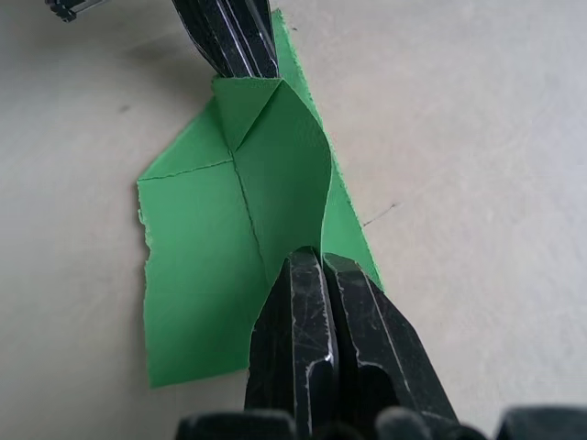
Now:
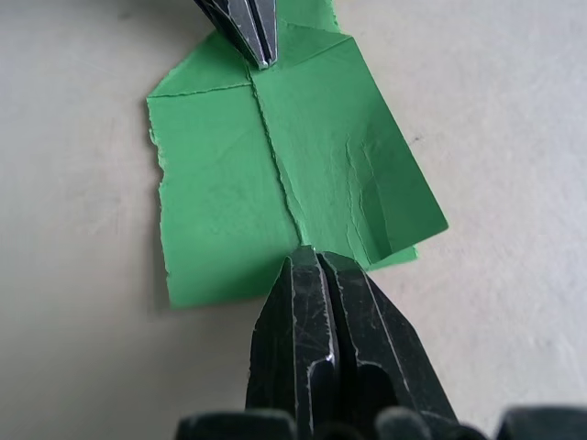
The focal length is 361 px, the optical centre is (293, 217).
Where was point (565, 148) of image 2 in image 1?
[549, 205]
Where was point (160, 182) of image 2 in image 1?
[147, 260]
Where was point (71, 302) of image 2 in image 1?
[59, 384]
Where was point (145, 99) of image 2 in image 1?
[135, 182]
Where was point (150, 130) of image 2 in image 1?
[139, 211]
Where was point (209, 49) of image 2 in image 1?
[194, 132]
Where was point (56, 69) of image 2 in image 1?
[62, 159]
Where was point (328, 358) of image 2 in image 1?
on the gripper
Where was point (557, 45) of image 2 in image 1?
[531, 100]
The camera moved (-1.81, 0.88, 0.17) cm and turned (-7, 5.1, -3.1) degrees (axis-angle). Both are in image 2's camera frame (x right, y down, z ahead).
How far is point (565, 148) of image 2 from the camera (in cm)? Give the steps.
Same point in image 1: (549, 205)
Lens distortion: small
Without the rotation = (549, 205) rotated by (7, -5.1, 3.1) degrees = (507, 175)
Disparity in x = 507 - 565 = -58 px
Pixels from centre = 507 - 293 = 214 px
Depth = (focal length × move right - pixels from centre × move ahead) / disparity = (361 × (-1.81) - 214 × 0.17) / (-58) = (-653.41 - 36.38) / (-58) = -689.79 / (-58) = 11.9 cm
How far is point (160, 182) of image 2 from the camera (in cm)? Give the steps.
Same point in image 1: (147, 260)
Lens distortion: small
Without the rotation = (147, 260) rotated by (7, -5.1, 3.1) degrees = (108, 207)
Disparity in x = 108 - 160 = -52 px
Pixels from centre = 108 - 293 = -185 px
Depth = (focal length × move right - pixels from centre × move ahead) / disparity = (361 × (-1.81) - (-185) × 0.17) / (-52) = (-653.41 - (-31.45)) / (-52) = -621.96 / (-52) = 12.0 cm
